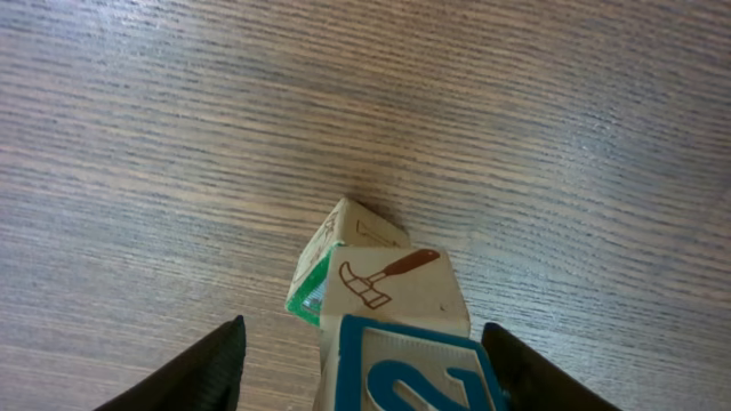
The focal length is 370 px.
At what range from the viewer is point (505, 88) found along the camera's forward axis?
0.11 metres

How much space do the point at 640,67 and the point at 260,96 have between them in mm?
113

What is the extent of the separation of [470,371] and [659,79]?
0.342ft

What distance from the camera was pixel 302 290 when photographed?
0.11 metres

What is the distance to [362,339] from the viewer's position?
0.07 metres

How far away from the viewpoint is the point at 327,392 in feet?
0.21

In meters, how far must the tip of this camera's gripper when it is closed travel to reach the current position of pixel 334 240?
0.03

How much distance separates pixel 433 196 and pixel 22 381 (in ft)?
0.67

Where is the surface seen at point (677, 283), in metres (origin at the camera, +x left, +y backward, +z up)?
(-0.120, -0.139, -0.030)

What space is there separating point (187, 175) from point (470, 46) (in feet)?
0.32

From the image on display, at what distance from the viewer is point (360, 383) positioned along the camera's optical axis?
0.06 m

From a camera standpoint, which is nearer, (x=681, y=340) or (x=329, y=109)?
(x=329, y=109)

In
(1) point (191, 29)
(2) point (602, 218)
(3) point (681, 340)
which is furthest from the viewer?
(3) point (681, 340)

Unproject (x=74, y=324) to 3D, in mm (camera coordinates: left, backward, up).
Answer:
(122, -155, -51)

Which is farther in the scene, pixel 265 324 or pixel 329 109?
pixel 265 324

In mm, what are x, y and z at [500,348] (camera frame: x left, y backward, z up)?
(-30, -80, -31)

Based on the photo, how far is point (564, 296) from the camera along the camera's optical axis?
0.468 feet

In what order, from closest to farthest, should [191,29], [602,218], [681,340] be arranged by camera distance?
1. [191,29]
2. [602,218]
3. [681,340]

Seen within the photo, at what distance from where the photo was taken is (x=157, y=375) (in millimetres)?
66

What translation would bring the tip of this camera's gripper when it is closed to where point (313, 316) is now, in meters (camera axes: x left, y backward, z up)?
(0.014, -0.014, 0.002)

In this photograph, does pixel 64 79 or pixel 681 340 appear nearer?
pixel 64 79

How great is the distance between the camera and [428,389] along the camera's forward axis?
6.4 cm

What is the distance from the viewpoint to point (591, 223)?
0.423 ft

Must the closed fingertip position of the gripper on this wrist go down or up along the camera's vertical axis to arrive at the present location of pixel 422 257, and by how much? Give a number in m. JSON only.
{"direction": "up", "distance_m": 0.021}

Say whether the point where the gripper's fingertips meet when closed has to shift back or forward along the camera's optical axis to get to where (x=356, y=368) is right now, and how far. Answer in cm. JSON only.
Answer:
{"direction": "back", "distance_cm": 2.9}

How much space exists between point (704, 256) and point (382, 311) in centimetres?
13.2

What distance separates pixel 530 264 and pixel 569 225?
0.02 metres
